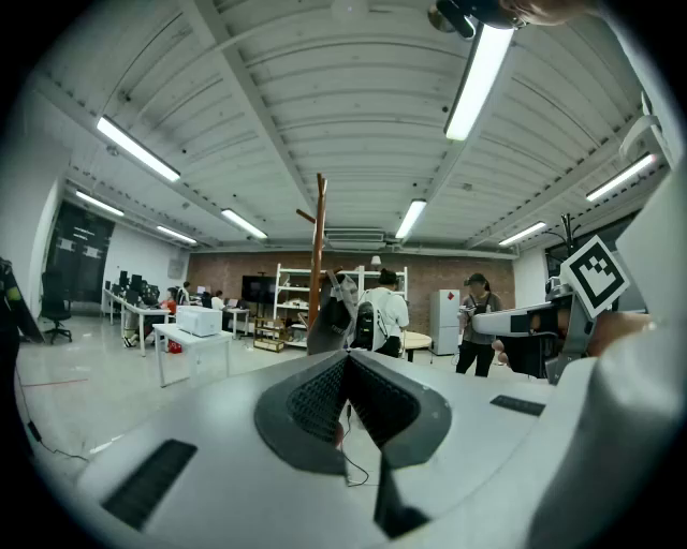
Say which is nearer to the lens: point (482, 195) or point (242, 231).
point (482, 195)
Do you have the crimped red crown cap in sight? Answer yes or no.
No.
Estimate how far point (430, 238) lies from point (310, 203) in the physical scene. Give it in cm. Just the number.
309
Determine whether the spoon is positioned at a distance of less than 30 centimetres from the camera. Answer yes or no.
Not in frame.
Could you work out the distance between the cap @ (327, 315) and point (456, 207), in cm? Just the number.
313
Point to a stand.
(318, 247)
